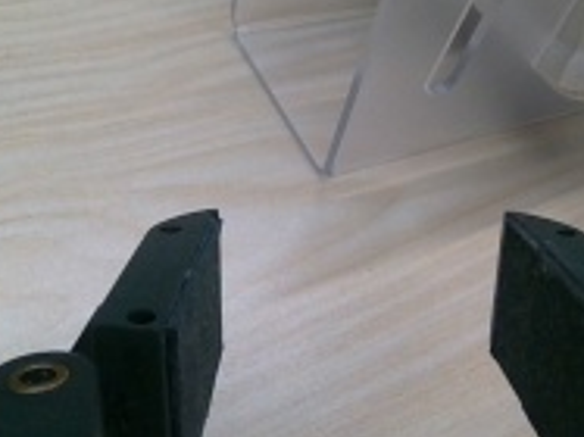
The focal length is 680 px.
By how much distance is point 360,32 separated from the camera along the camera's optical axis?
9.15 inches

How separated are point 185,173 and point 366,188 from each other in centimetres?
5.1

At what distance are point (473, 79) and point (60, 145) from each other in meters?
0.112

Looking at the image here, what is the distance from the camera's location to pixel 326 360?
0.157m

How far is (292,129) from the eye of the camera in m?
0.202

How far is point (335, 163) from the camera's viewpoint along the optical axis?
189 millimetres

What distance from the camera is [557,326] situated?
3.57 inches

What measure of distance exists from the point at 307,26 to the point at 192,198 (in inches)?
3.26

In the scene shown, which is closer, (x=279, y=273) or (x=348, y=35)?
(x=279, y=273)

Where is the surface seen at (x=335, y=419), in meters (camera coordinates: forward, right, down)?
(0.148, 0.010, 0.045)

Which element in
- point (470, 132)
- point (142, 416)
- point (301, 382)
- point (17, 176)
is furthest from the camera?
point (470, 132)

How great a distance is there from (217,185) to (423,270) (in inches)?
2.35

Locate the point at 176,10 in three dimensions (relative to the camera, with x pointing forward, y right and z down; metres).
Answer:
(0.226, -0.037, -0.067)

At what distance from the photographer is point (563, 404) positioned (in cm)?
8.8

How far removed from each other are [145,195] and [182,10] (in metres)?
0.079

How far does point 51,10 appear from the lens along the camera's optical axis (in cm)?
21.4

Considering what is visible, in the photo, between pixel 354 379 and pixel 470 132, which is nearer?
pixel 354 379

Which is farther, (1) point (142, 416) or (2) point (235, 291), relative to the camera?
(2) point (235, 291)

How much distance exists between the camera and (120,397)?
7.7 cm

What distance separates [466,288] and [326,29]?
102 mm

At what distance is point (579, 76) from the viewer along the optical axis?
0.175 m

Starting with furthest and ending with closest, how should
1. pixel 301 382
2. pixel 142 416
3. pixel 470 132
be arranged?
pixel 470 132, pixel 301 382, pixel 142 416

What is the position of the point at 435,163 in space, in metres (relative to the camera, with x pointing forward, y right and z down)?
(0.206, 0.044, -0.016)
